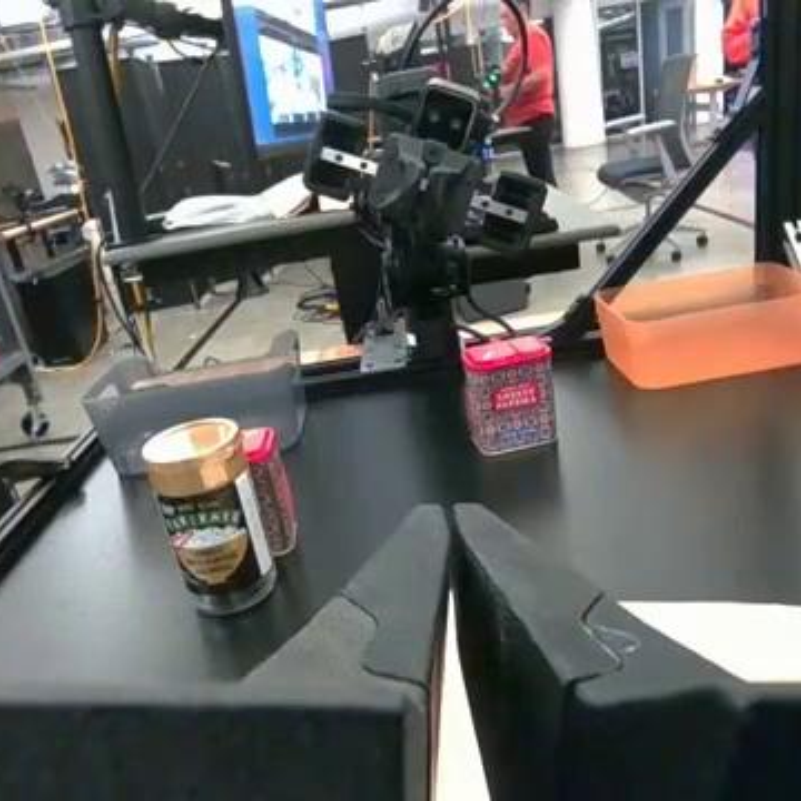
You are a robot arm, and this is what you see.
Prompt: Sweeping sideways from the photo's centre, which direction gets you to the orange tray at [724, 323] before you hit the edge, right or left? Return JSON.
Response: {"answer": "right"}

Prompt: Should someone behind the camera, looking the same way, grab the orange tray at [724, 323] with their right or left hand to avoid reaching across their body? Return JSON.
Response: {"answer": "right"}

